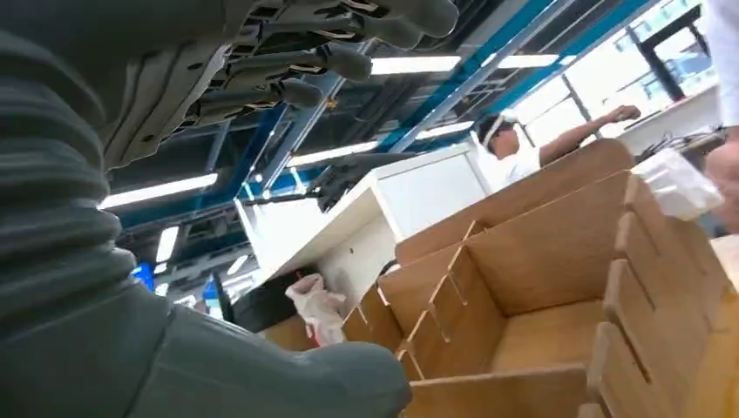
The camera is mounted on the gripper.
Input: I need to know if the point at column 606, row 143 is closer than 41 cm to the camera.
Output: yes
